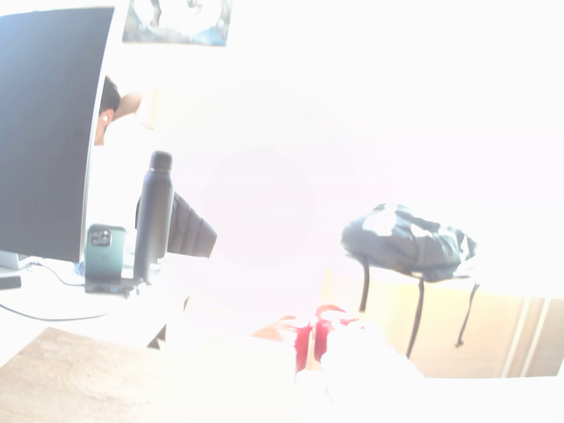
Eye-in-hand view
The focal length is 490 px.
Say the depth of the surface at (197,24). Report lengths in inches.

44

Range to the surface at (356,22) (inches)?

44

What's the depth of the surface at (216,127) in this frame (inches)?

46

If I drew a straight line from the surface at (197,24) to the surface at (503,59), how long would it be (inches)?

33

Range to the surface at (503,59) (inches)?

45

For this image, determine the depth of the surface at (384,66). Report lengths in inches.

45

